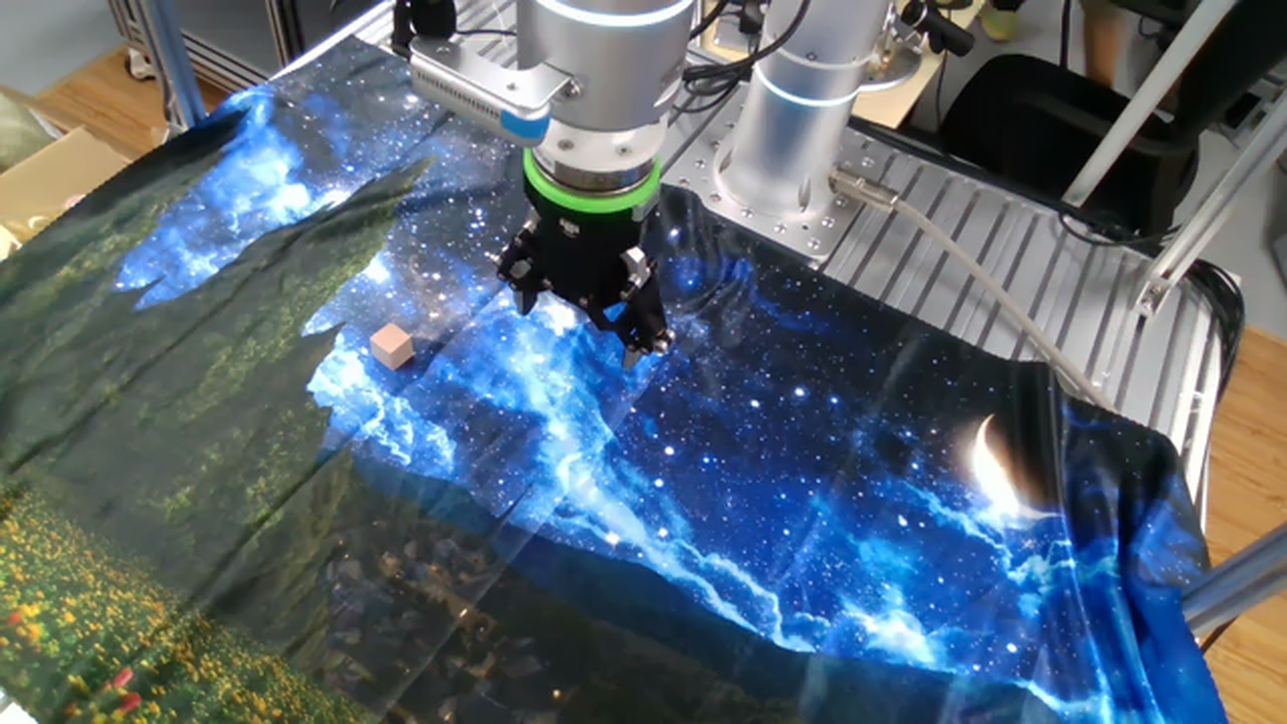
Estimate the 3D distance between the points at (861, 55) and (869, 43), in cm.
1.4
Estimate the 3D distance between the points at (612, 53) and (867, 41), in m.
0.576
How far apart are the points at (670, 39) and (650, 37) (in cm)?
1.7
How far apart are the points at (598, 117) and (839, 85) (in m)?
0.569
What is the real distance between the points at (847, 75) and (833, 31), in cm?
6.3
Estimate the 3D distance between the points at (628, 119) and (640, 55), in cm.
4.1
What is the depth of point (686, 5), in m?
0.492
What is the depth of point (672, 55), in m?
0.501
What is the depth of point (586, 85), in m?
0.496
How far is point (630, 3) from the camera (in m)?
0.456
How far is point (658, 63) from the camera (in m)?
0.496
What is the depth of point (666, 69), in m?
0.505
